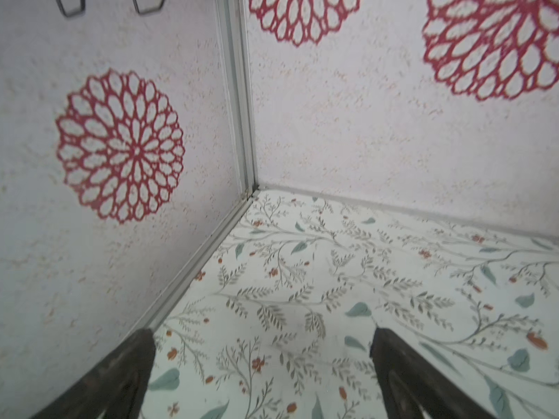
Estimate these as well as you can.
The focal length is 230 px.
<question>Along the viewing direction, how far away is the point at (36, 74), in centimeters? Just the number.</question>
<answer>18.5</answer>
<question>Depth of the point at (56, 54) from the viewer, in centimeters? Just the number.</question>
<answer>19.5</answer>
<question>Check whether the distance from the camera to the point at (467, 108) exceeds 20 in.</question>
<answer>No</answer>
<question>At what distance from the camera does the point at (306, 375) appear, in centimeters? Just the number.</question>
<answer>24.0</answer>
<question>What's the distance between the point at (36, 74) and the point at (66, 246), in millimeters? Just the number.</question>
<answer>153</answer>
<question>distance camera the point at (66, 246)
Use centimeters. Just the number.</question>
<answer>23.2</answer>
